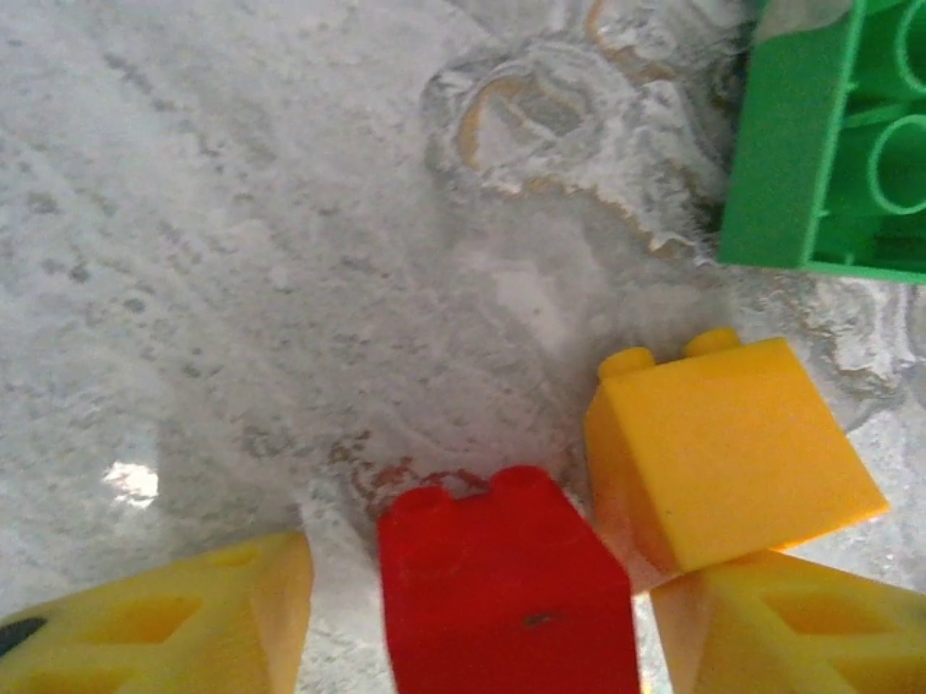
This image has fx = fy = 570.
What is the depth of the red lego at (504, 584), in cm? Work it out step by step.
Actual size ≈ 3.1 cm
Endpoints: (384, 593), (625, 576)
Size in pixels = √((625 - 384)² + (593 - 576)²) = 242 px
Depth = focal length · actual size / size in pixels = 570 · 3.1 / 242 = 7.3 cm
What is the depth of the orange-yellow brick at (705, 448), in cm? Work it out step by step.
Actual size ≈ 3.8 cm
Endpoints: (592, 478), (831, 415)
Size in pixels = √((831 - 592)² + (478 - 415)²) = 247 px
Depth = focal length · actual size / size in pixels = 570 · 3.8 / 247 = 8.8 cm
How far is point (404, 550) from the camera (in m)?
0.079
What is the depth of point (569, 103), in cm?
8.9
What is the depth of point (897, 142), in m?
0.080
